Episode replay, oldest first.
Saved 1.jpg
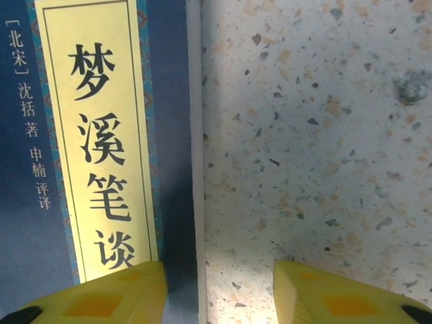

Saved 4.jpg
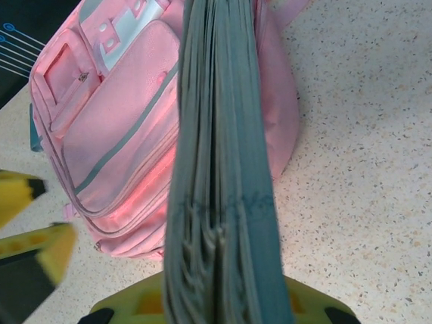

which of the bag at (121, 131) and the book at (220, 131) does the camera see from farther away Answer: the bag
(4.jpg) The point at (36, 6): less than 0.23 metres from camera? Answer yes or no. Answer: no
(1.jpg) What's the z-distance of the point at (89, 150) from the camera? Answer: 0.086 metres
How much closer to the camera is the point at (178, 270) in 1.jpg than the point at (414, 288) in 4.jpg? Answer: 0.143 metres
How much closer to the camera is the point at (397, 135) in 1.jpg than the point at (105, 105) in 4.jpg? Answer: 0.276 metres
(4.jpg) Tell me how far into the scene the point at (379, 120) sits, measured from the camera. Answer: 0.268 metres
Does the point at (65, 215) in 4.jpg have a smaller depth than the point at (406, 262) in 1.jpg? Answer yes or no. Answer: no
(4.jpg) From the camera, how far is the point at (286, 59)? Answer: 0.313 metres
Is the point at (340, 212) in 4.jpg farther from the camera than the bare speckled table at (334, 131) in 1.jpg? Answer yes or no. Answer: yes
